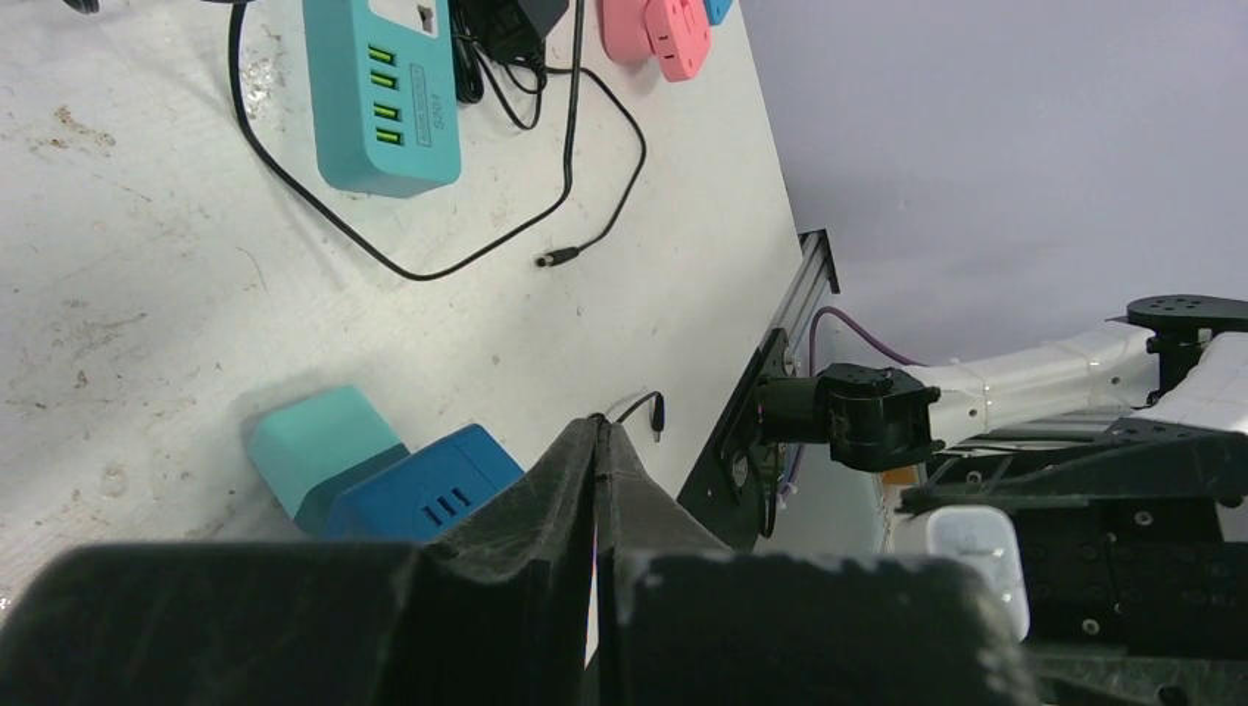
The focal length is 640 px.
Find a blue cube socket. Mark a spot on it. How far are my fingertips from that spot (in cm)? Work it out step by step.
Where the fingertips would meet: at (598, 433), depth ≈ 14.9 cm
Blue cube socket: at (378, 40), depth ≈ 24.4 cm
Forward = object depth - fingertip depth = 24.4 - 14.9 = 9.5 cm
Right of the fingertips ≈ -8.8 cm
Down from the fingertips ≈ -14.1 cm
Straight-line distance = √(forward² + right² + down²) = √(9.5² + (-8.8)² + (-14.1)²) = 19.1 cm
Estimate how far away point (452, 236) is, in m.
0.31
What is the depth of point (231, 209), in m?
0.23
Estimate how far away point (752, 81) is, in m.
0.64
